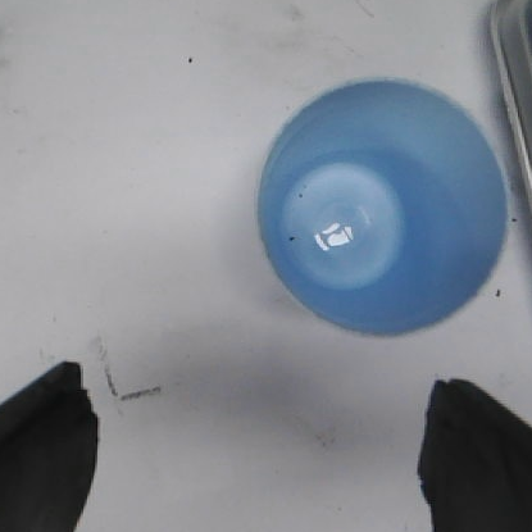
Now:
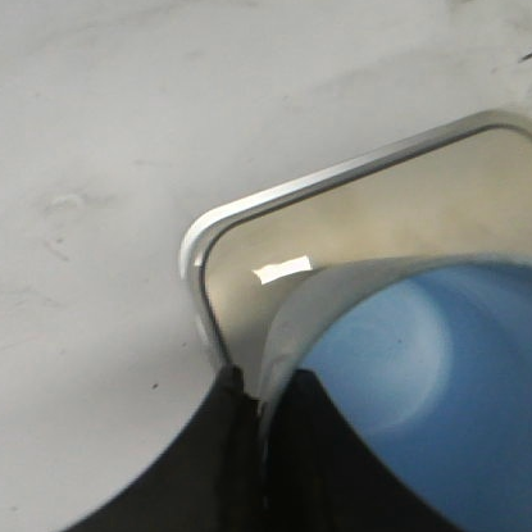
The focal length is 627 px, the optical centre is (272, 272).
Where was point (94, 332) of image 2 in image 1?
hidden
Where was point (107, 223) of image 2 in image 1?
out of view
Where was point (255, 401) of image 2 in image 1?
on the gripper
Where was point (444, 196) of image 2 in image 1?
out of view
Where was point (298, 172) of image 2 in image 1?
out of view
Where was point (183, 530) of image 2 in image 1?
on the gripper
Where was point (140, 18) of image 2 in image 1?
out of view
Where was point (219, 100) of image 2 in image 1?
out of view
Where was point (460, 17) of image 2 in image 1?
out of view
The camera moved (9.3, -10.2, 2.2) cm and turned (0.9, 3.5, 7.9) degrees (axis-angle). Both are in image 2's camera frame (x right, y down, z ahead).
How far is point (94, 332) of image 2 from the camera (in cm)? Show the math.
Match in image 1: hidden, so can't triangulate
Depth ≈ 25.1 cm
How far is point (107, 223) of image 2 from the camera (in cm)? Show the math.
Match in image 1: out of view, so can't triangulate
Depth ≈ 25.3 cm
